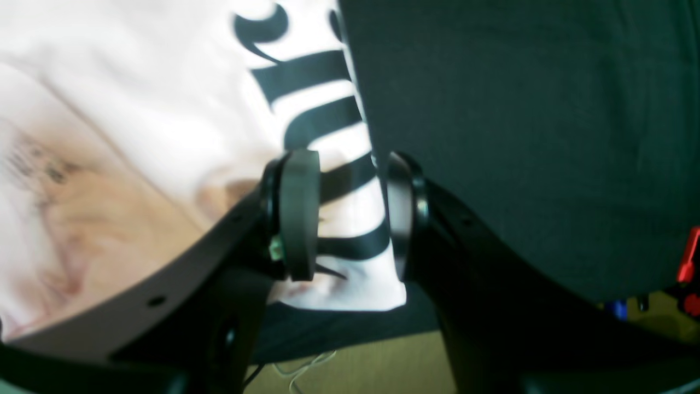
### In the actual world, the spot at pixel (491, 260) is how far from the spot at pixel (387, 151)?
roughly 0.134 m

### please estimate depth for the spot at pixel (425, 229)
roughly 0.085 m

### Straight-line distance, the spot at pixel (425, 229) to the spot at pixel (471, 222)?
roughly 0.012 m

### Which lies at the greater depth: the spot at pixel (617, 34) or the spot at pixel (491, 260)?
the spot at pixel (617, 34)

### I want the one farther from the camera, the spot at pixel (471, 222) or the spot at pixel (445, 105).
the spot at pixel (445, 105)

### Can you tell how far the spot at pixel (510, 140) is from the camera?
roughly 0.211 m

### distance camera the spot at pixel (387, 151)
roughly 0.194 m

